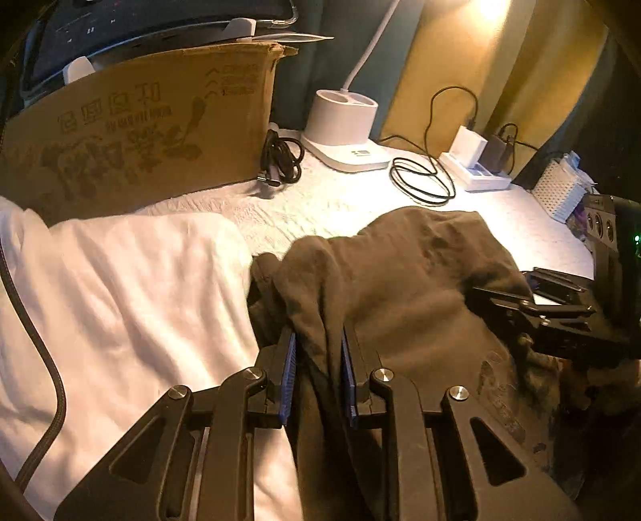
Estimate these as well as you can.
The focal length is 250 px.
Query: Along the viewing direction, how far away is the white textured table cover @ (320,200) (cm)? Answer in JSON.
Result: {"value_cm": 22.5}
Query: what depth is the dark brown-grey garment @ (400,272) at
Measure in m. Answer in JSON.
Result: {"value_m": 0.154}
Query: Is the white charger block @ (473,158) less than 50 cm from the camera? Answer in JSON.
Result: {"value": true}
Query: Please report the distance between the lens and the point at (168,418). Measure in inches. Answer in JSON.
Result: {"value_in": 2.1}
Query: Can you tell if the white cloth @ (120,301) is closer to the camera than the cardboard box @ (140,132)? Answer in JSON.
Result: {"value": true}
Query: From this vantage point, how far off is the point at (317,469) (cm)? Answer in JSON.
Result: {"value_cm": 8.1}
